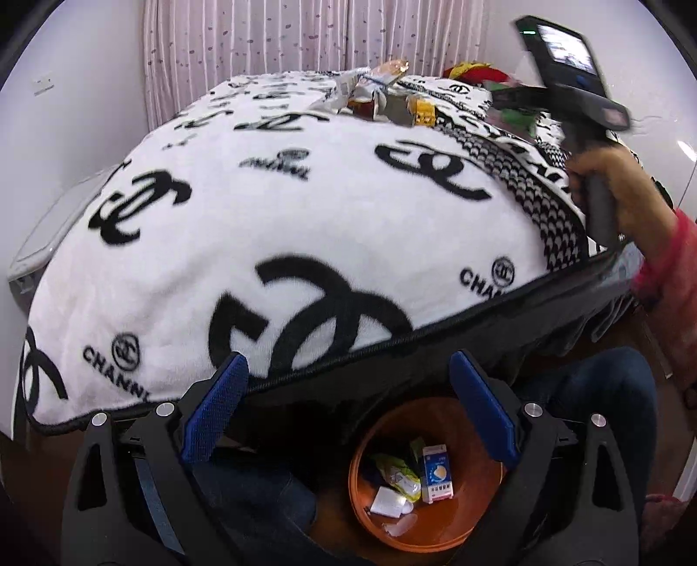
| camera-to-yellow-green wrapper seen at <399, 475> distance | 40.9 centimeters |
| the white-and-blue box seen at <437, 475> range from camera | 39.3 centimeters |
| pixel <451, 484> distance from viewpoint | 37.6 centimeters |
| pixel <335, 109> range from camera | 32.4 centimeters |
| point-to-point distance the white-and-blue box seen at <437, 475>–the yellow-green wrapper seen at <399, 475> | 7.3 centimeters |
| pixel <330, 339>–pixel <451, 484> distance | 46.4 centimeters |
